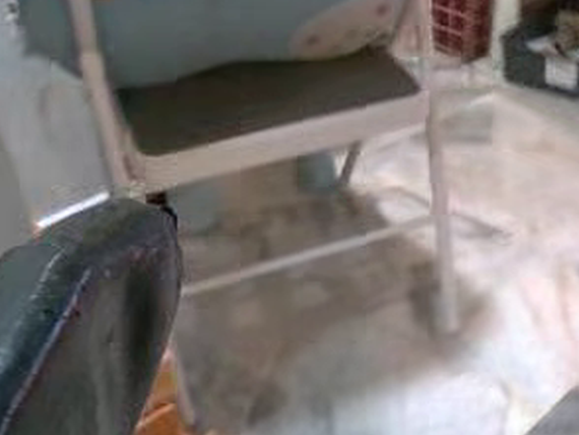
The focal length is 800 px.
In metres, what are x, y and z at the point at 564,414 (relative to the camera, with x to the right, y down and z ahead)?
(0.361, 0.259, 1.034)

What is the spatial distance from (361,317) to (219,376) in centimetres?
22.9

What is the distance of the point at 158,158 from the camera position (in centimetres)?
90.5

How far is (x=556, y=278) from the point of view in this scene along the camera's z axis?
1245 millimetres

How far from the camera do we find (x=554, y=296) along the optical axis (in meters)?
1.213

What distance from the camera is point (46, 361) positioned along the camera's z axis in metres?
0.067

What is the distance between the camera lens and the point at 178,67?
3.230ft

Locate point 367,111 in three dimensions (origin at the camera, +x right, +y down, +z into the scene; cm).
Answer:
(9.5, -13.0, 96.2)

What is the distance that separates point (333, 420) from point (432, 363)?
166 mm

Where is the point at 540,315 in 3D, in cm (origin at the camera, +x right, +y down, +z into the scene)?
(37.8, 14.8, 118.1)

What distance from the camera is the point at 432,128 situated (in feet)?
3.426

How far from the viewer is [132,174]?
927mm

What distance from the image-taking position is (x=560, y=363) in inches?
43.47

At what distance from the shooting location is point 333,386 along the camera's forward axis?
3.648 feet
